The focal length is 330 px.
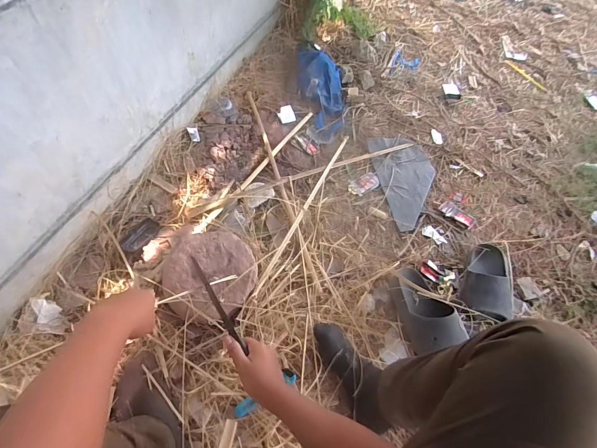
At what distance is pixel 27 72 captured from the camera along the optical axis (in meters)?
0.544

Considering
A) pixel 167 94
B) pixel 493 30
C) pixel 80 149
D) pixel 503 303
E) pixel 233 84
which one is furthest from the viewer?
pixel 493 30

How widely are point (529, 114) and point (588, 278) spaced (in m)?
0.699

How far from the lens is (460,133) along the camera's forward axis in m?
1.193

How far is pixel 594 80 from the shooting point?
1.371 meters

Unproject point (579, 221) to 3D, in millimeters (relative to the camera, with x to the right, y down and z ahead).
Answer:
(830, -8, 967)

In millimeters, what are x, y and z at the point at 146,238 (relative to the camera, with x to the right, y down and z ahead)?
(-403, 39, 866)

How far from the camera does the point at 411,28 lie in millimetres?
1541

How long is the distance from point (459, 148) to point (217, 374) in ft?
3.410

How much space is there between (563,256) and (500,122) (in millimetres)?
572

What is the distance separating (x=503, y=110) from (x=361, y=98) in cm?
55.6

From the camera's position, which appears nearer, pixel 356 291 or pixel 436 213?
pixel 356 291

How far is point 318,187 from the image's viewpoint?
101.3cm

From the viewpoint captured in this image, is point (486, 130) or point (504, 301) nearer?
point (504, 301)

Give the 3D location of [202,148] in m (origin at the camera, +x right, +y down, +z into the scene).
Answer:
(-0.304, -0.241, 1.041)

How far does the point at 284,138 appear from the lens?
1133 mm

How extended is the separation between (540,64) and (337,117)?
977mm

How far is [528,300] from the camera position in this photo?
2.755 ft

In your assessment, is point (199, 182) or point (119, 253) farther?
point (199, 182)

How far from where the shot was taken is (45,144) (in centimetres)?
63.1

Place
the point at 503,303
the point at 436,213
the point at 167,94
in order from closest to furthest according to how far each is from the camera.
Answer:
the point at 503,303 < the point at 167,94 < the point at 436,213

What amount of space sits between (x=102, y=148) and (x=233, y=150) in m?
0.398

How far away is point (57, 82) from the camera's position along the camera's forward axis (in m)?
0.602
